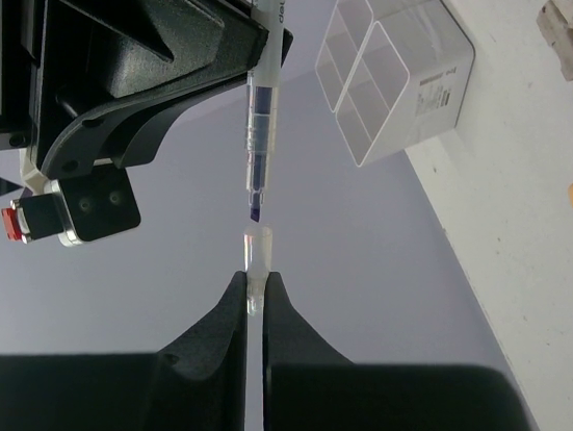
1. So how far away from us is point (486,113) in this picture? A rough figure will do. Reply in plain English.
The camera sees point (486,113) at a depth of 0.44 meters.
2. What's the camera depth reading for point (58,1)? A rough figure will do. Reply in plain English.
Measured from the camera, point (58,1) is 0.14 meters away.
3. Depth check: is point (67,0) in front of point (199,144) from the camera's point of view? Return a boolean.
true
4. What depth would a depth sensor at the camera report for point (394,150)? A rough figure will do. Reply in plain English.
The depth of point (394,150) is 0.54 meters.
